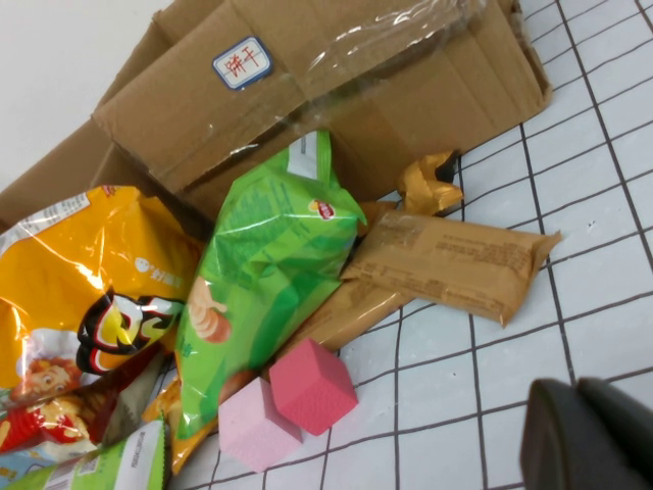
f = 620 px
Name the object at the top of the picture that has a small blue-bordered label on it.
A cardboard box
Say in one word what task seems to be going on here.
Sorting
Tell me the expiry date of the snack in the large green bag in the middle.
Can't tell from the photo
What depth would a depth sensor at the camera report for the pink cubes at column 286, row 403? (Unit: meters)
It's about 0.330 meters away.
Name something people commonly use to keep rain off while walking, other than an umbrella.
A raincoat
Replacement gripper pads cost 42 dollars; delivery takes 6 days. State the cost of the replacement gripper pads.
42 dollars
